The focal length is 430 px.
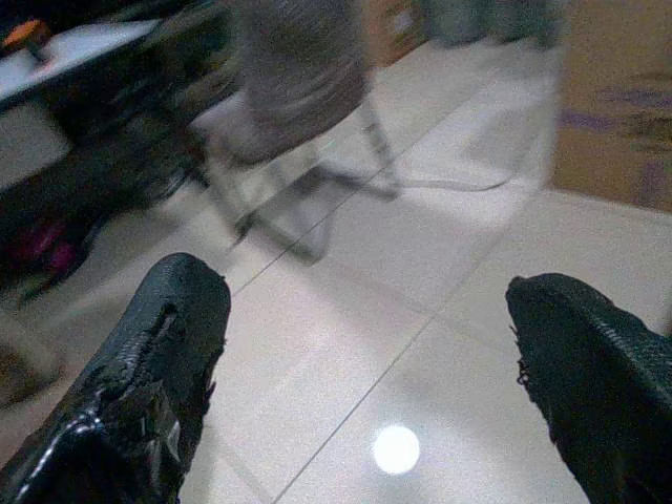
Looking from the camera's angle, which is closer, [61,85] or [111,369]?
[111,369]

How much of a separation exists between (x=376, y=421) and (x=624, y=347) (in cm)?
88.3

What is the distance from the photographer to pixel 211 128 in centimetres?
117.7

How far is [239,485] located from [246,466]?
0.119 feet

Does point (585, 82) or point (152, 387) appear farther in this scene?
point (585, 82)

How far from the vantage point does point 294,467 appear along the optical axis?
2.815ft

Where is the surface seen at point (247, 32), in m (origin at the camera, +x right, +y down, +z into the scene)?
(-0.178, -0.432, 0.847)

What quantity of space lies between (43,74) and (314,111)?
603 millimetres

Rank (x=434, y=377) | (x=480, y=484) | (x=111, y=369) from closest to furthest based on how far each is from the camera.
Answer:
(x=111, y=369)
(x=480, y=484)
(x=434, y=377)

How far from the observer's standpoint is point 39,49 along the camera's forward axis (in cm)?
101.5

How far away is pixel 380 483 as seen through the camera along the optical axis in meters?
0.795

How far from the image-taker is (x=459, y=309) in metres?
1.016

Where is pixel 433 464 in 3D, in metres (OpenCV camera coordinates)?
(0.181, 0.404, 0.794)

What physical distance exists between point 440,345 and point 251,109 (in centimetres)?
68.0

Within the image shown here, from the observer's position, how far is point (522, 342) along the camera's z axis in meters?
0.097

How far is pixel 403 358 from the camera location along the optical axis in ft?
3.165

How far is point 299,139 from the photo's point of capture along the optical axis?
3.452 feet

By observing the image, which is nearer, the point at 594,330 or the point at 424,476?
the point at 594,330

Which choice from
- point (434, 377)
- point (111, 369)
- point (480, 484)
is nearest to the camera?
point (111, 369)

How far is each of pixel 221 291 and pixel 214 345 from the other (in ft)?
0.044

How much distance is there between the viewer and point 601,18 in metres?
0.887

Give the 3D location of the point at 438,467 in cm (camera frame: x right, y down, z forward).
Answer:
(18.9, 40.8, 78.9)

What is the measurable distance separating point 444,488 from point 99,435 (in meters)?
0.845
